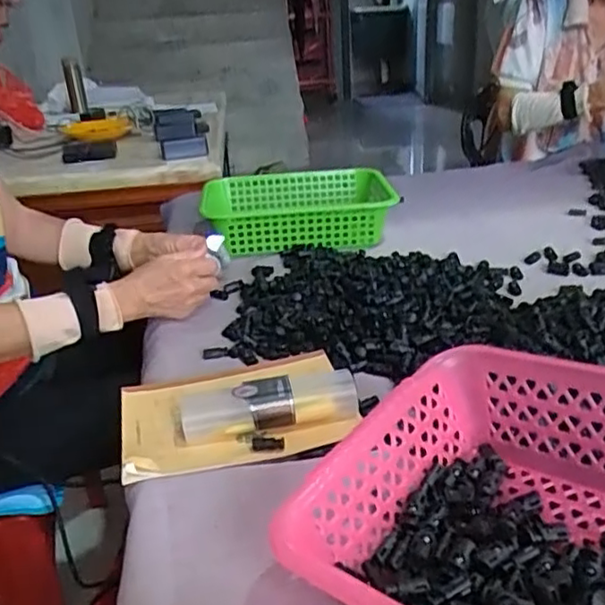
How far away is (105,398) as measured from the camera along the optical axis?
2.635ft

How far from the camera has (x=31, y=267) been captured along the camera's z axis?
1.002 meters

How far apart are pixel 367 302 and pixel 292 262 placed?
9.06 inches

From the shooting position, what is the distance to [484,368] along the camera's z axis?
0.457 metres

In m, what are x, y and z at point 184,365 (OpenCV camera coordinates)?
(-0.130, 0.069, 0.698)

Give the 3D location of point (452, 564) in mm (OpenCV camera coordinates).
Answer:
(88, 154, 374)

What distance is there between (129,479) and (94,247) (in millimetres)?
533

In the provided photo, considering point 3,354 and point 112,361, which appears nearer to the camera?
point 3,354

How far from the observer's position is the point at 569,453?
433 millimetres

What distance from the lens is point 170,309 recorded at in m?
0.791

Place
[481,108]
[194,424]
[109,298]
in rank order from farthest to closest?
[481,108] > [109,298] > [194,424]

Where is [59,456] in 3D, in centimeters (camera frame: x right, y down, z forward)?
(-30.2, 19.2, 78.9)

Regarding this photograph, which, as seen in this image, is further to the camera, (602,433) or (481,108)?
(481,108)

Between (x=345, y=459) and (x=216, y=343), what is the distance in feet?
1.220

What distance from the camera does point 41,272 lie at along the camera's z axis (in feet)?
3.323

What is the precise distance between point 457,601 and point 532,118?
118.3 centimetres

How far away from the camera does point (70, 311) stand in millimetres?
719

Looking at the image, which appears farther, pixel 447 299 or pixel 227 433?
pixel 447 299

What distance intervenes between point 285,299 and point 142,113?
6.482ft

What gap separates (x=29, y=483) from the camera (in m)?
0.773

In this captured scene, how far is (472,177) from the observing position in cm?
135.8

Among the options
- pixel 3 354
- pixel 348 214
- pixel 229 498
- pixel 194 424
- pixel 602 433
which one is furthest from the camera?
pixel 348 214

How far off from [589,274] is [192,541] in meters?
0.657
